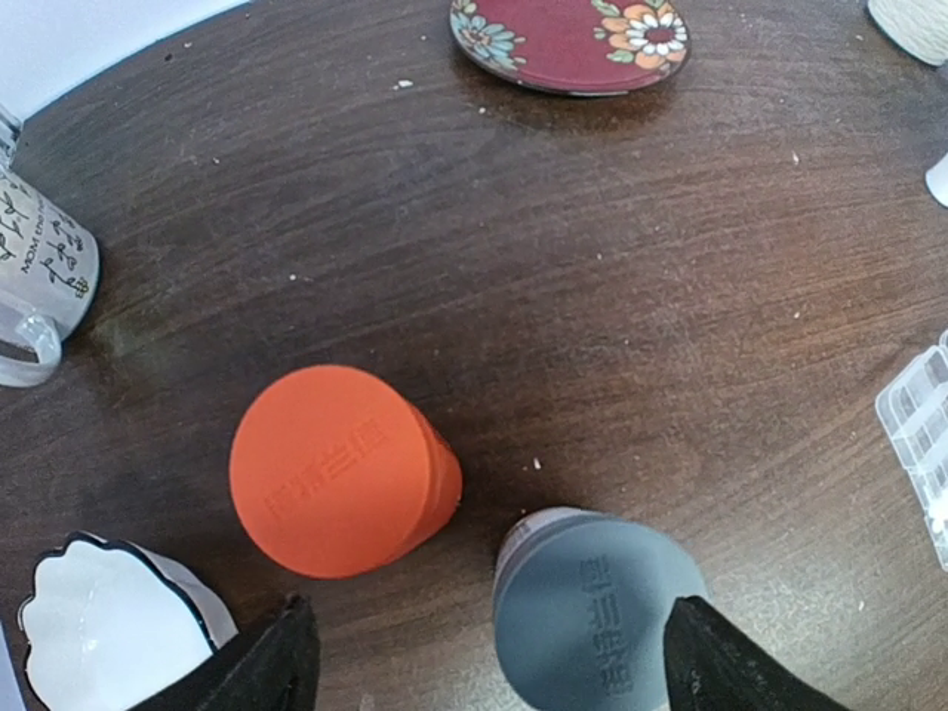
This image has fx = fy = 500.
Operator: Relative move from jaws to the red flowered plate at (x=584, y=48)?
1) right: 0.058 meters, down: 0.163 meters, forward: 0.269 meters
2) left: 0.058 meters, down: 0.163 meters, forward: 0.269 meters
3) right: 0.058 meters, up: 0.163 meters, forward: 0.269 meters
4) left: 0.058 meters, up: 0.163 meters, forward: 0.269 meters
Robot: 3
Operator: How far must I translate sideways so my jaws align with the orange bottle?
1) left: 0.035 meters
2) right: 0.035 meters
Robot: 1
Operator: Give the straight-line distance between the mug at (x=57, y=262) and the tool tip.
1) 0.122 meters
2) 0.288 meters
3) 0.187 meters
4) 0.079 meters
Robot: 2
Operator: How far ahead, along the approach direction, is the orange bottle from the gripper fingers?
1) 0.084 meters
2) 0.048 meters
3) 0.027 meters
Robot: 3
